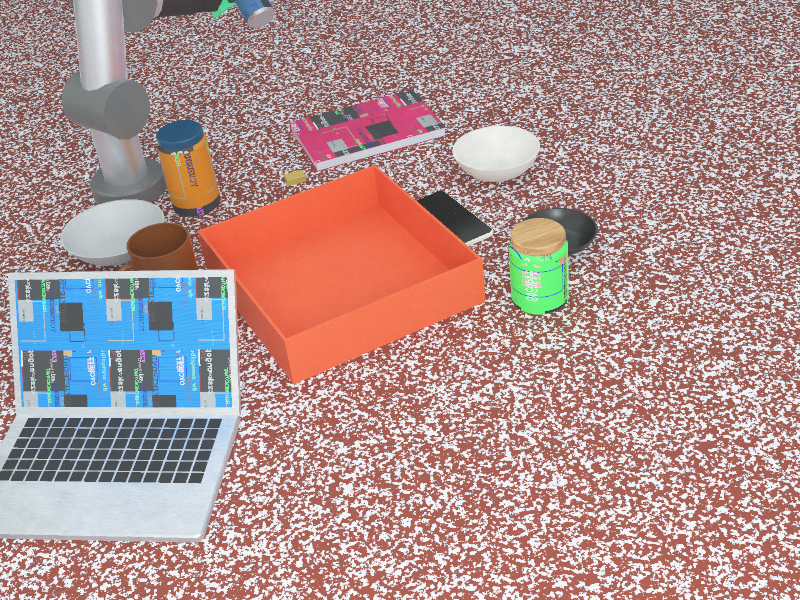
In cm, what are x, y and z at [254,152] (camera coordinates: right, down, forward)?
(-25.6, -26.0, 204.8)

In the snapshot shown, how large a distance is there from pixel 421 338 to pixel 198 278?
31.8 centimetres

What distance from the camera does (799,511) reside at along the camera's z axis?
1.29 meters

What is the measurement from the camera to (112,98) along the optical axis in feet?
5.97

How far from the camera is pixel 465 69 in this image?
2.22m

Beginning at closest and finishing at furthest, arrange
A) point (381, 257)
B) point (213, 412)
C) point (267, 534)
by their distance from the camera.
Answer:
point (267, 534)
point (213, 412)
point (381, 257)

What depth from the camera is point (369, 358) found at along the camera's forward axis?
1.57 metres

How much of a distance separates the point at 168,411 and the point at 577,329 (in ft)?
1.82

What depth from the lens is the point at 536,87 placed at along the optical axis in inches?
84.01

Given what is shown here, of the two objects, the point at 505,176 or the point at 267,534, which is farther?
the point at 505,176

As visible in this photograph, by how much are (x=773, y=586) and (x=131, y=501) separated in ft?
2.41

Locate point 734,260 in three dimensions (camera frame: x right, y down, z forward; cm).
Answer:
(47.8, -5.6, 166.2)

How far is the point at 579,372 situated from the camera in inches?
59.33

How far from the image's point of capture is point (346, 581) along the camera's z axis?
1.27 m

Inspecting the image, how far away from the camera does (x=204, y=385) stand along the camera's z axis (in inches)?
58.75

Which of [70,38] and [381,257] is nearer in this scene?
[381,257]

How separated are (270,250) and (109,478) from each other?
0.50 meters
